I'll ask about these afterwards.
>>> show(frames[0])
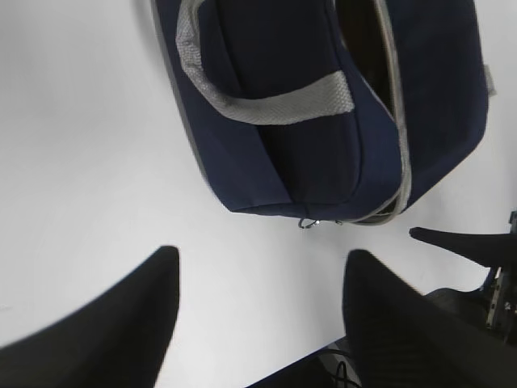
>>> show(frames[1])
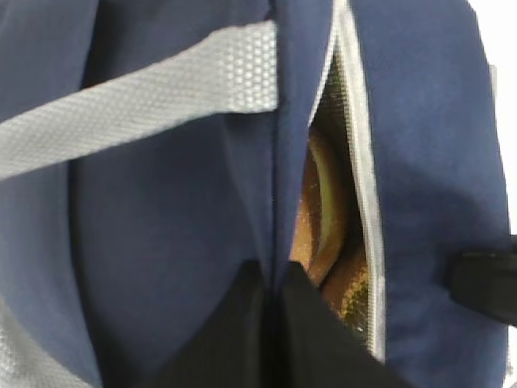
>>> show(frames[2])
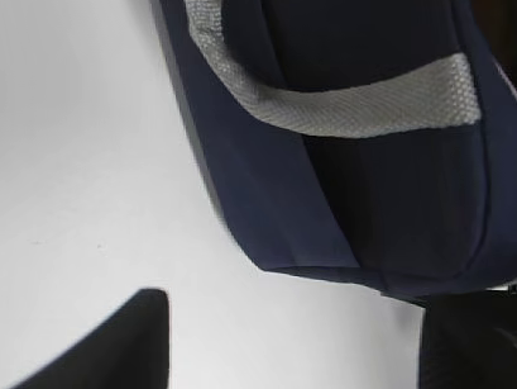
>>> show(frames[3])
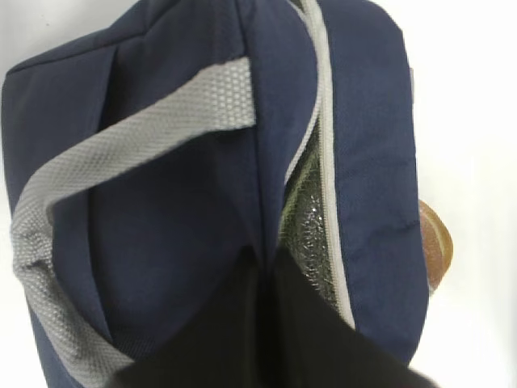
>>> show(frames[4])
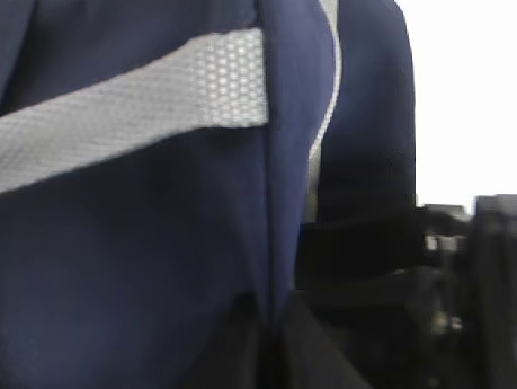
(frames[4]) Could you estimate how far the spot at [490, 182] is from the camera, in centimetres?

47.1 cm.

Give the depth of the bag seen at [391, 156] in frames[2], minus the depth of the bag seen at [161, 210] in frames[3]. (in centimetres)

5.2 cm.

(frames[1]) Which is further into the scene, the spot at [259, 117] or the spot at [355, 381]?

The spot at [259, 117].

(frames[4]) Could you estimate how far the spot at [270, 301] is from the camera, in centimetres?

10.9 cm.

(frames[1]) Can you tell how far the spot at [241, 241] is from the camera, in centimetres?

11.5 cm.

